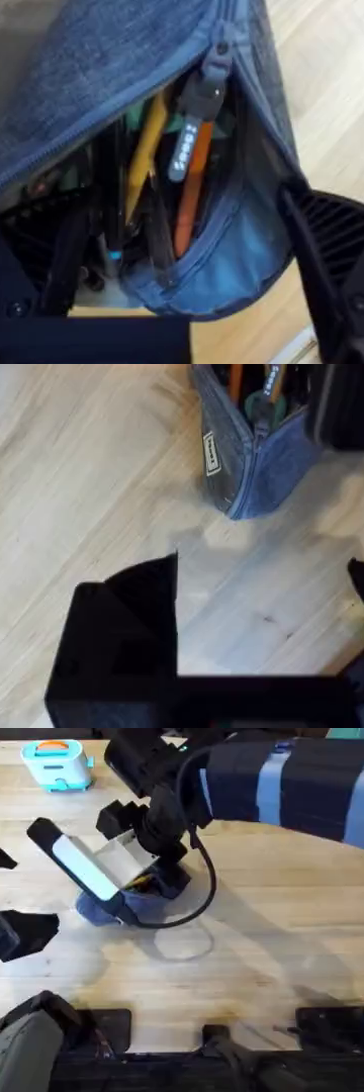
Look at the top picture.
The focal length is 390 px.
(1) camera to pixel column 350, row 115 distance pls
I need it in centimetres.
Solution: about 30.7 cm
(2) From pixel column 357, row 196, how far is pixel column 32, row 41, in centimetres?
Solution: about 29.1 cm
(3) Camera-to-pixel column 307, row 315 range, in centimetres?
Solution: about 38.8 cm
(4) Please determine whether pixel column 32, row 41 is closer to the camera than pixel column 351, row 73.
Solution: yes
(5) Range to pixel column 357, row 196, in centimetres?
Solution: about 34.8 cm
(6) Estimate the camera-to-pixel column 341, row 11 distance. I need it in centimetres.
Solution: about 26.6 cm
